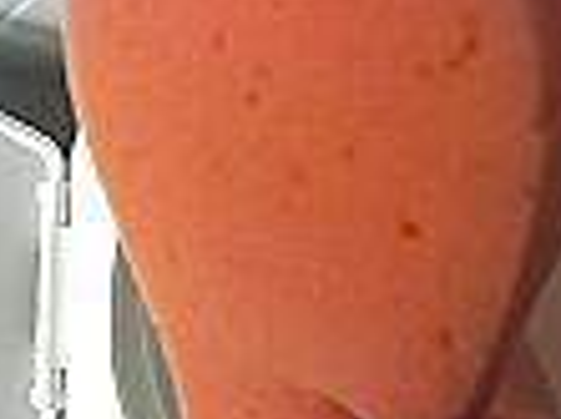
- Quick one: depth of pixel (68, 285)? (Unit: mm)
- The estimated depth of pixel (68, 285) from the camera is 436 millimeters.
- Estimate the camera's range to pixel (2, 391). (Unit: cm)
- Seen from the camera, pixel (2, 391) lies at a depth of 42 centimeters.
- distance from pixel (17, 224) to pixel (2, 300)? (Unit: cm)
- The estimated distance from pixel (2, 300) to pixel (17, 224) is 7 centimeters.
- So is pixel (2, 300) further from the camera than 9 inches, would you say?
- Yes
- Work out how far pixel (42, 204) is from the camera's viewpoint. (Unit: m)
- From the viewpoint of this photo, pixel (42, 204) is 0.44 meters away.
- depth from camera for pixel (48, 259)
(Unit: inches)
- From the viewpoint of this photo, pixel (48, 259) is 17 inches away.
